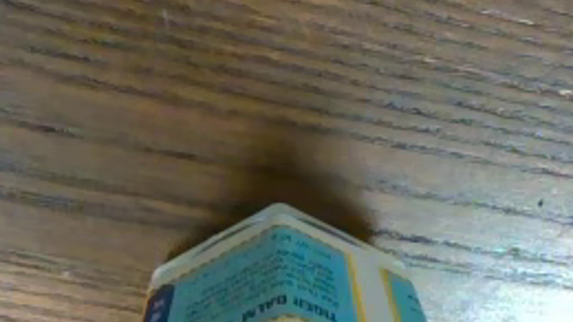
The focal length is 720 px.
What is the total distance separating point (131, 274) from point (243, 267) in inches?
1.22

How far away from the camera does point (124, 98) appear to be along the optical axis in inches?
4.13

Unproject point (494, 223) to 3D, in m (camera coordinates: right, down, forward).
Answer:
(0.035, 0.011, 0.120)

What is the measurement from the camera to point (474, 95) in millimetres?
111

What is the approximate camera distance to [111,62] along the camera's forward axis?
103 mm

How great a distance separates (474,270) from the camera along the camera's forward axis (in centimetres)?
12.3

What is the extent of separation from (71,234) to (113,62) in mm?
28

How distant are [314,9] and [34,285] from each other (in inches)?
2.42

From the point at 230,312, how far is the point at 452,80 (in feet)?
0.169

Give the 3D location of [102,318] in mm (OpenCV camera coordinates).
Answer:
(-30, 26, 118)

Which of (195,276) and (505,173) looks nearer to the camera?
(195,276)

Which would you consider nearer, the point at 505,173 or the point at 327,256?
the point at 327,256

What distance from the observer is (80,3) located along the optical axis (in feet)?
0.327

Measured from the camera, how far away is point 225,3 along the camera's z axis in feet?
0.335

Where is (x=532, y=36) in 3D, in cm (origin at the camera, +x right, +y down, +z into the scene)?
(3.8, -1.9, 10.9)

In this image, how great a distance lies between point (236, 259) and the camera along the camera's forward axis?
9.4 centimetres

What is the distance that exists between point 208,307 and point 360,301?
0.019 m

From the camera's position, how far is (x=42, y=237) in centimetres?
11.1

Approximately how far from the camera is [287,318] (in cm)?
8.0
